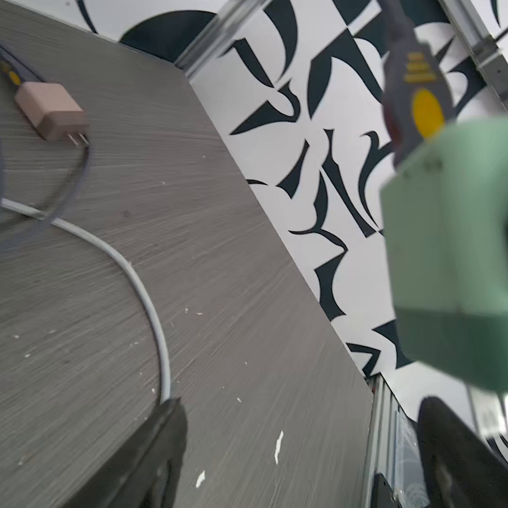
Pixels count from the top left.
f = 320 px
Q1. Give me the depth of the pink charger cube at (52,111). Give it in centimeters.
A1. It's 29.5 centimeters away.

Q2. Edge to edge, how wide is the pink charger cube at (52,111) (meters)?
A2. The pink charger cube at (52,111): about 0.046 meters.

